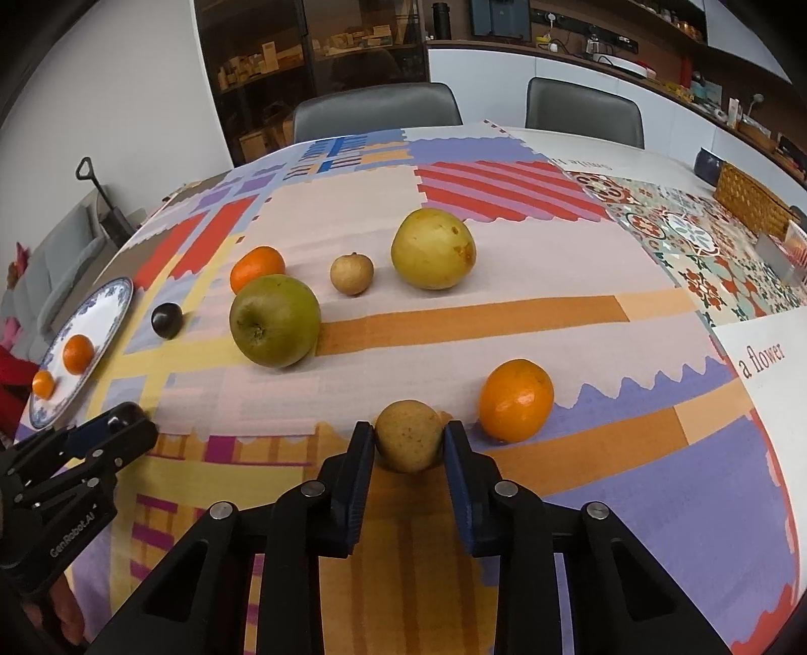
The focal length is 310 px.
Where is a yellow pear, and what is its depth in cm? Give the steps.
Position in the image: (433, 249)
Endpoints: (396, 232), (471, 269)
Size in the image = sqrt((471 - 396)^2 + (269 - 232)^2) = 84 px
Real size: about 4.7 cm
Depth = focal length * real size / size in the image = 310 * 4.7 / 84 = 17.3 cm
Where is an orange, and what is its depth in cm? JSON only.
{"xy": [515, 393], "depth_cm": 11.3}
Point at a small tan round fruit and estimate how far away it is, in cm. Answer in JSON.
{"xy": [408, 434], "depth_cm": 10.9}
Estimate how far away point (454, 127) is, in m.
0.509
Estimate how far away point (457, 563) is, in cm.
9.7
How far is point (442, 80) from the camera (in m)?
0.763
